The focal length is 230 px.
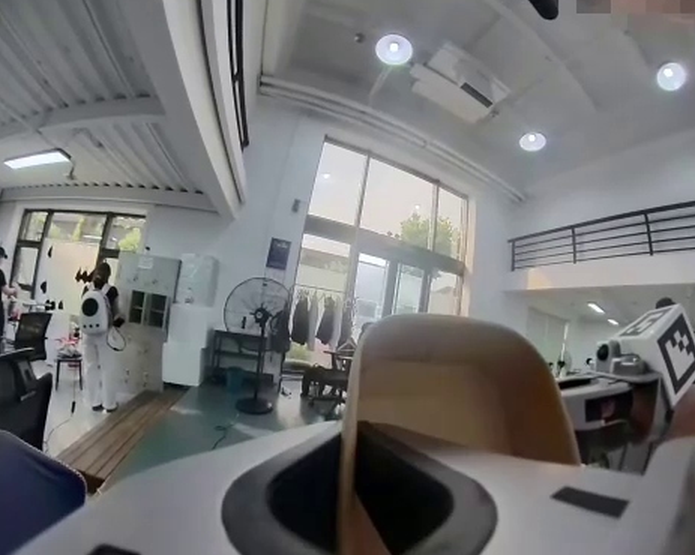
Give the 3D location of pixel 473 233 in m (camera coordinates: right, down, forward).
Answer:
(2.903, -1.096, 4.917)

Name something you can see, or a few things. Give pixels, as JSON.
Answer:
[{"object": "standing fan", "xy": [252, 314]}]

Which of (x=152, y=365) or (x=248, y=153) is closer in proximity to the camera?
(x=152, y=365)

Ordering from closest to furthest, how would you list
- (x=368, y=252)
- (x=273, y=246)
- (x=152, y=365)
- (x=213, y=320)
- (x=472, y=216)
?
(x=152, y=365)
(x=213, y=320)
(x=273, y=246)
(x=368, y=252)
(x=472, y=216)

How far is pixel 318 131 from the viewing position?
4017 millimetres

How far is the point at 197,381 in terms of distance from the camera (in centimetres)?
233.6

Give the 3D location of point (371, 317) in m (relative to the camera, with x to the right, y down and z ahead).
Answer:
(0.444, 0.726, 4.098)

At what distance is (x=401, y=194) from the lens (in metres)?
4.733

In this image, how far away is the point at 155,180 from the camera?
8.696 feet

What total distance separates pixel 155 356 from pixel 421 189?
5.698 meters

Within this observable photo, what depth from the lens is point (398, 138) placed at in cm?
428.9

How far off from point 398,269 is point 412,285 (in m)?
0.451

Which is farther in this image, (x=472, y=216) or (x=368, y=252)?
(x=472, y=216)

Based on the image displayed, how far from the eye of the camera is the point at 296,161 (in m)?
3.777

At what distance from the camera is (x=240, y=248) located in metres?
3.260

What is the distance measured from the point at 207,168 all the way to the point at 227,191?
637 millimetres

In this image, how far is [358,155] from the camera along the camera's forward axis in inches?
176.48

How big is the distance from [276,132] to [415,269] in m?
3.664
